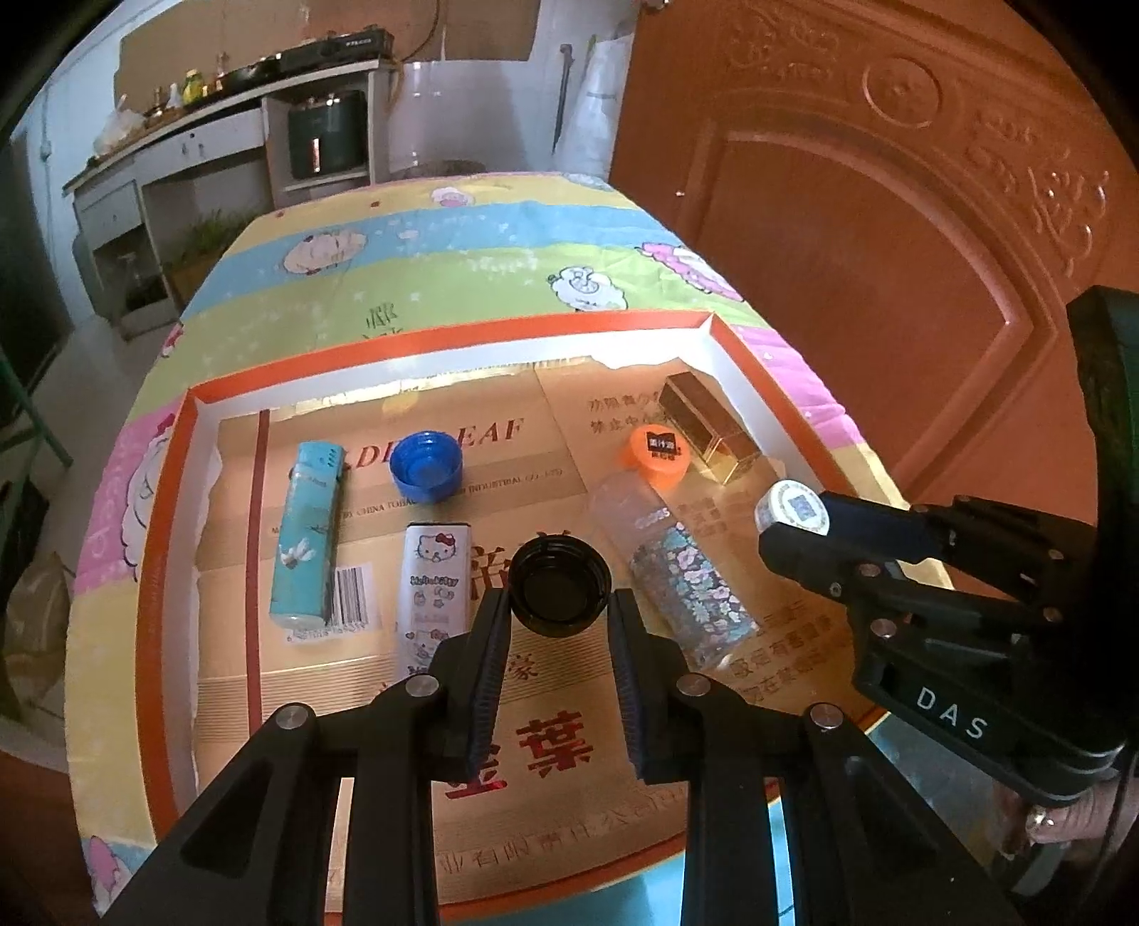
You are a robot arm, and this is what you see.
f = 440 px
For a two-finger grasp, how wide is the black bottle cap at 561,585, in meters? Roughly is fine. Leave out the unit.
0.03
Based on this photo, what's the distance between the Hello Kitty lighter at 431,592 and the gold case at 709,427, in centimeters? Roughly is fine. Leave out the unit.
14
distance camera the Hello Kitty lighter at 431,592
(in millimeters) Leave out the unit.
140
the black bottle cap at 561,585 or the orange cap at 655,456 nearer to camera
black bottle cap
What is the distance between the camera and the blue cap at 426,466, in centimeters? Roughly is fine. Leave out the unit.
18
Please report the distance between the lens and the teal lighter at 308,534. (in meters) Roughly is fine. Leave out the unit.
0.15
